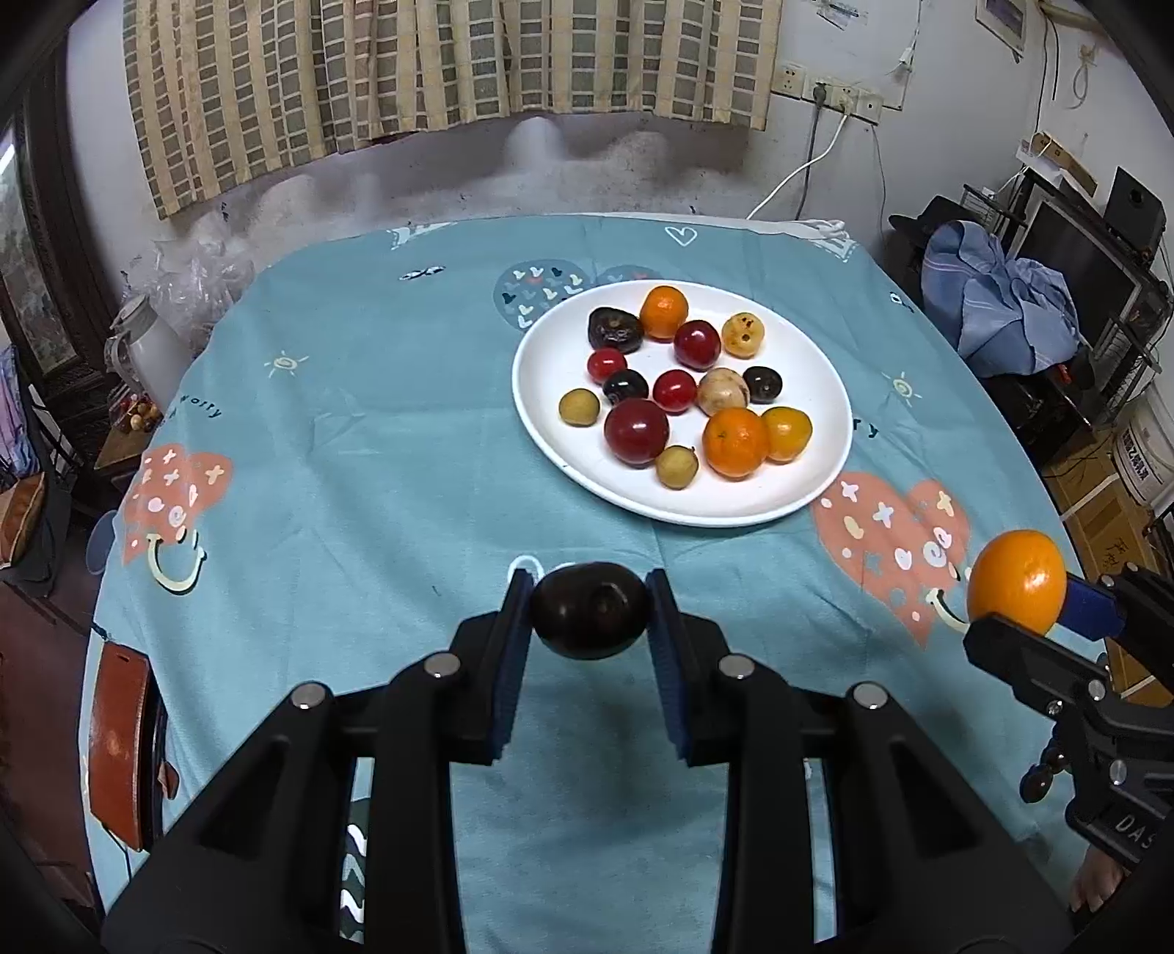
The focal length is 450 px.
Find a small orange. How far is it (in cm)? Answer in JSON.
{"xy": [735, 442], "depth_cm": 26.9}
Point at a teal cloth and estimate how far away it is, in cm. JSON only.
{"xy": [376, 511], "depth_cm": 27.5}
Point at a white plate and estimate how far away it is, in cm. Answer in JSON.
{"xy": [552, 356], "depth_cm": 34.7}
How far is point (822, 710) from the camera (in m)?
0.07
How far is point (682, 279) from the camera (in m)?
0.43
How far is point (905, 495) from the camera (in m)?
0.28
